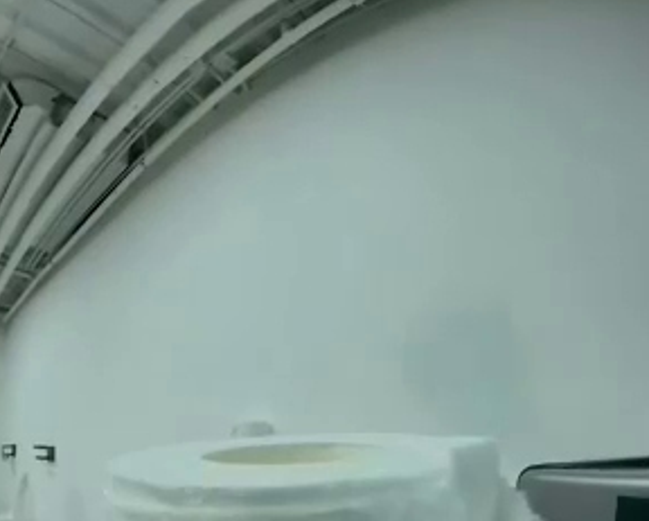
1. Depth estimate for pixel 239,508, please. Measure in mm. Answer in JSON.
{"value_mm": 51}
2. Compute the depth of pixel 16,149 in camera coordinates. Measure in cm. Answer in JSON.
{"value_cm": 163.2}
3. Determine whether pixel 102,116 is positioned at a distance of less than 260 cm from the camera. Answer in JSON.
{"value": true}
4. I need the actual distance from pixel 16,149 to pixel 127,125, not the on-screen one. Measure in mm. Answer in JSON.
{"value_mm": 789}
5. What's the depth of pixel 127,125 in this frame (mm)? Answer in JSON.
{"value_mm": 1605}
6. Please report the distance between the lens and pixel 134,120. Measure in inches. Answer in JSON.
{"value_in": 68.4}
